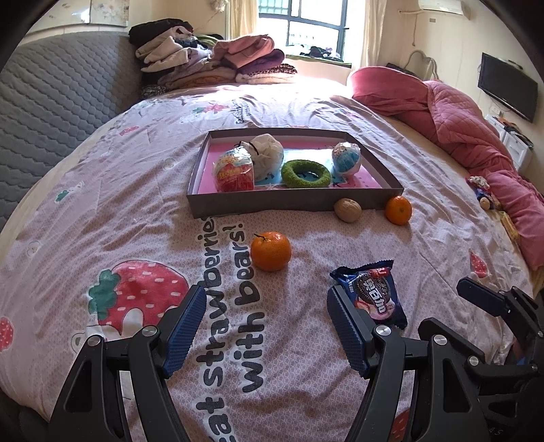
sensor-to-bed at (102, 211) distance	23.9 centimeters
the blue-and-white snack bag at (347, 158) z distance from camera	28.5 centimeters
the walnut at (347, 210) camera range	23.6 centimeters
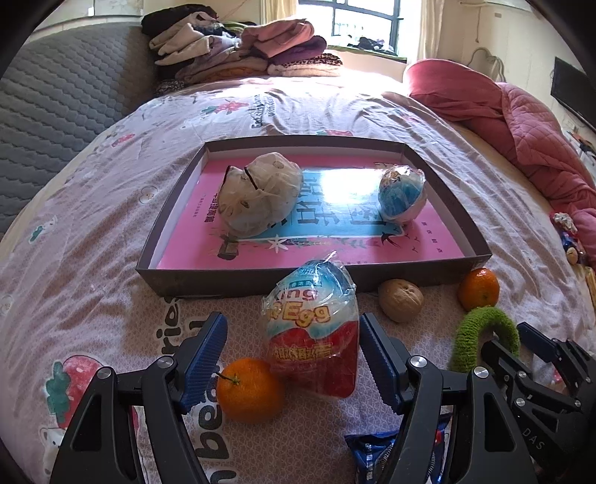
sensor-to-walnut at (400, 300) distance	13.9 centimeters
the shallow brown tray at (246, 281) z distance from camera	15.1 centimeters
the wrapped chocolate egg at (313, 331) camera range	9.8 centimeters
